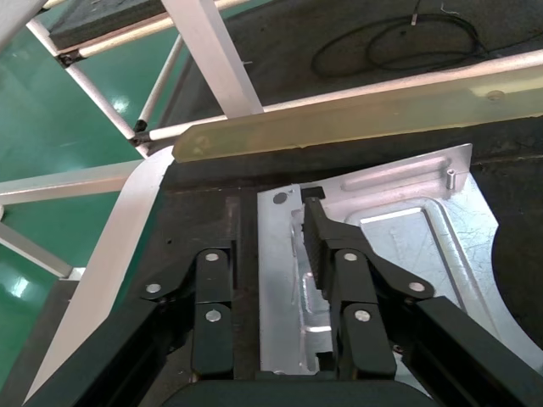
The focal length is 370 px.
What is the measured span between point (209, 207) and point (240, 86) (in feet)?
0.512

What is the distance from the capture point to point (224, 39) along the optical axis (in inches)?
13.11

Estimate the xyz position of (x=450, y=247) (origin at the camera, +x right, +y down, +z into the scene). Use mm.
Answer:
(86, 21, 181)

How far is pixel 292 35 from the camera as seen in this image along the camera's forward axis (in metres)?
1.149

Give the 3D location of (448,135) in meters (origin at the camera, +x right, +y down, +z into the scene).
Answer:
(0.102, -0.040, 0.220)

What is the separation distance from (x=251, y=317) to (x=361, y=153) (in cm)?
12.0

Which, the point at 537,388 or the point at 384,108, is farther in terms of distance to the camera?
the point at 384,108

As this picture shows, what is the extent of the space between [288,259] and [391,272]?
0.090m

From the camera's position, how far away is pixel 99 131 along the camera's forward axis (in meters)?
1.586

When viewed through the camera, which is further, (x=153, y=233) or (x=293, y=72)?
(x=293, y=72)

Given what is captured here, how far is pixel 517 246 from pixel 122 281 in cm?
23.7

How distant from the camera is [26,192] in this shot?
1.935 feet

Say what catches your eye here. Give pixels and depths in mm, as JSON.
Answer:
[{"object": "bracket", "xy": [417, 245], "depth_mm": 187}]

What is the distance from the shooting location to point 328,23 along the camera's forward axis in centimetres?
111.5

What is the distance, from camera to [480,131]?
21.4 cm

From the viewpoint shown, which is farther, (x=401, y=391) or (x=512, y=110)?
(x=512, y=110)

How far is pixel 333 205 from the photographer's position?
0.215 metres

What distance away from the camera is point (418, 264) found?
0.181m
